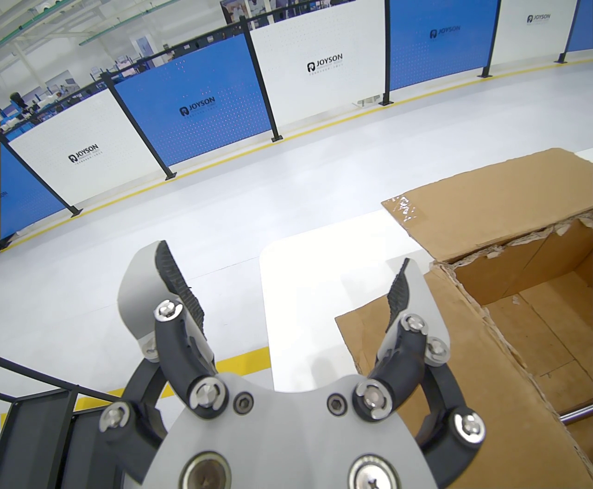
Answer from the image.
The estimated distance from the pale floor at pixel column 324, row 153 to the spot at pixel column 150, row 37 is 386.6 centimeters.
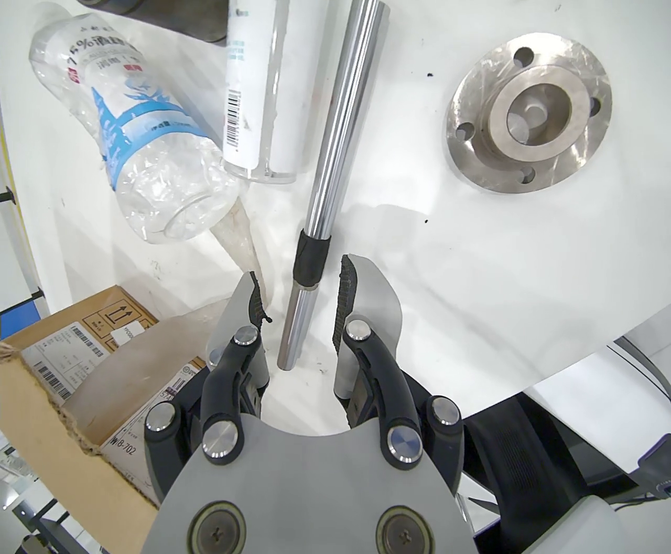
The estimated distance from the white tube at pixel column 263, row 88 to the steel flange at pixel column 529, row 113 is 11.0 centimeters.
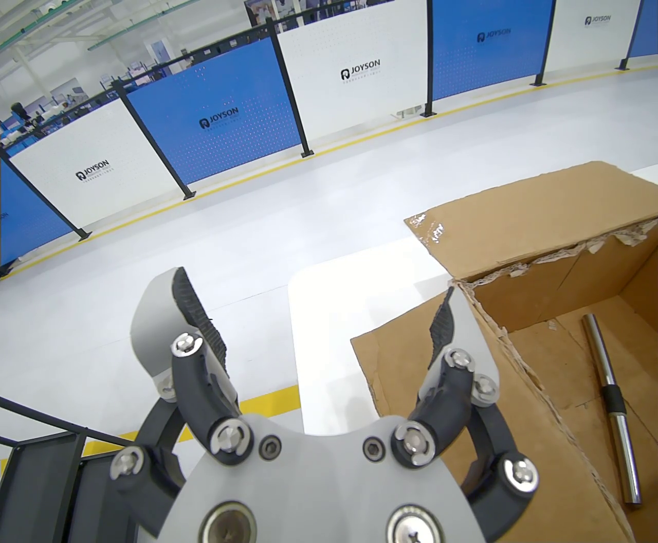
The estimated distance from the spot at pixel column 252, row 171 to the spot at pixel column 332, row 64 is 128.4 centimeters.
